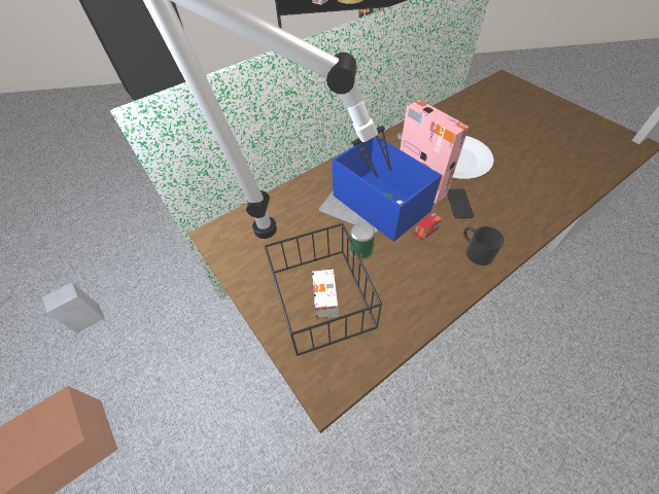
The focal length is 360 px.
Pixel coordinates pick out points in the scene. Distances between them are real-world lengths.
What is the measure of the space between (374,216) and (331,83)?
0.513 m

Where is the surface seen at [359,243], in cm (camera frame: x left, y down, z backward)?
(-9.2, -1.1, -108.6)

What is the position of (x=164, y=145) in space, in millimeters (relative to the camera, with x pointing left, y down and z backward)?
(553, -339, -1198)

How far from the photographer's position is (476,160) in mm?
1425

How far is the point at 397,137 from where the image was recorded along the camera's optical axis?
152.5 centimetres

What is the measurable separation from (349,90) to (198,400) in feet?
4.964

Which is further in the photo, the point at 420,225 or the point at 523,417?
the point at 523,417

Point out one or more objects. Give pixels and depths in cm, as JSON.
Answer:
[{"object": "box", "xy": [434, 141], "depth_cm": 113.8}, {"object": "phone", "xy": [459, 204], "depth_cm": 128.3}]

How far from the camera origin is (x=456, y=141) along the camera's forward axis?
1.085m

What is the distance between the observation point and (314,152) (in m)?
1.665

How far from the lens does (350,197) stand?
1245 mm

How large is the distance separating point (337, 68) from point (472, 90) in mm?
1247

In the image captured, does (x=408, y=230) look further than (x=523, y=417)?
No

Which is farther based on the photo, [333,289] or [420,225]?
[420,225]

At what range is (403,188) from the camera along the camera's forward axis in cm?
131.1

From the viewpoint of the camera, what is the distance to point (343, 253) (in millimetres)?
1171

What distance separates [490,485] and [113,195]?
8.901 ft

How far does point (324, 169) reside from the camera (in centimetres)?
142.7
